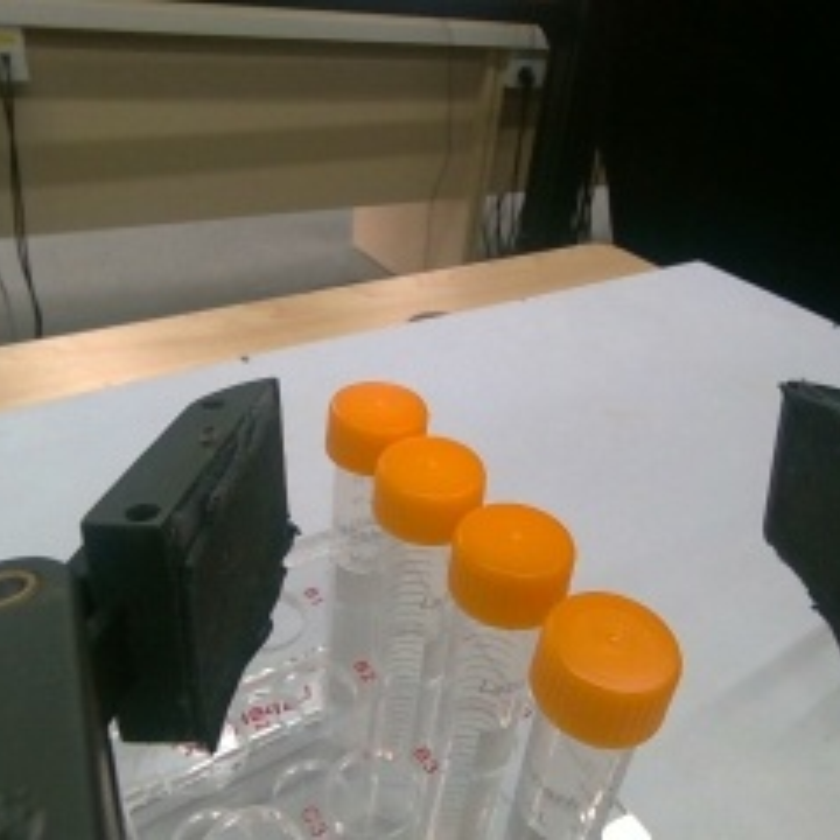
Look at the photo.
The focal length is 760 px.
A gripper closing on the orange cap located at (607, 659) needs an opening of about 1.9 cm.
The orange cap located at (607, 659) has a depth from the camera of 10.8 cm.
